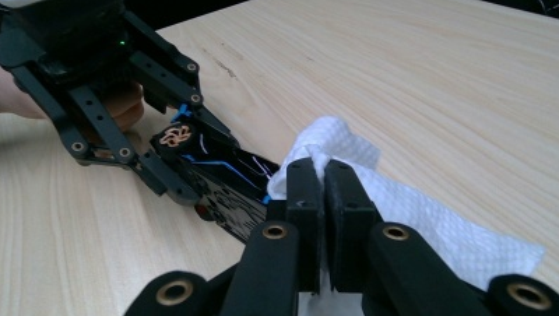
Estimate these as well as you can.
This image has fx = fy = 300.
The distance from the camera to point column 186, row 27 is 0.439 metres.
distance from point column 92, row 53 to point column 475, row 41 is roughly 0.347 metres
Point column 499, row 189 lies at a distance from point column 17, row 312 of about 0.290 metres.
